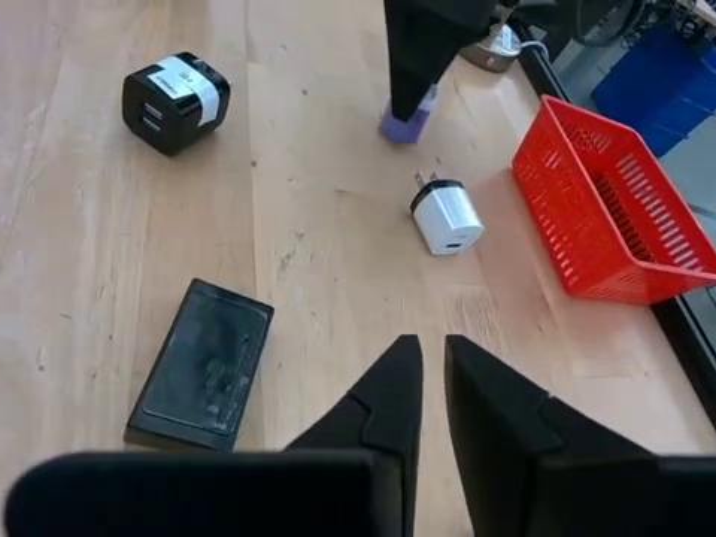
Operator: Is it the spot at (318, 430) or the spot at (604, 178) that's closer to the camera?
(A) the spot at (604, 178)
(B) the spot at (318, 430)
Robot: B
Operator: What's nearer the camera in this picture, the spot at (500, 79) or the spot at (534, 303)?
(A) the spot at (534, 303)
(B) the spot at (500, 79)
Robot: A
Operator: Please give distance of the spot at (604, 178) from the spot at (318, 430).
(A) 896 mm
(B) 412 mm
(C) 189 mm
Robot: B
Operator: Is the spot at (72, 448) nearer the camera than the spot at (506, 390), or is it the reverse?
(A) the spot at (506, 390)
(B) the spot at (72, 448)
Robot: A
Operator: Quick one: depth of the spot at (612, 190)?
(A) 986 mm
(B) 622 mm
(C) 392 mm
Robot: C
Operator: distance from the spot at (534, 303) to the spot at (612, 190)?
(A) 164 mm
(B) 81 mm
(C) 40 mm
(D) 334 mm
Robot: A
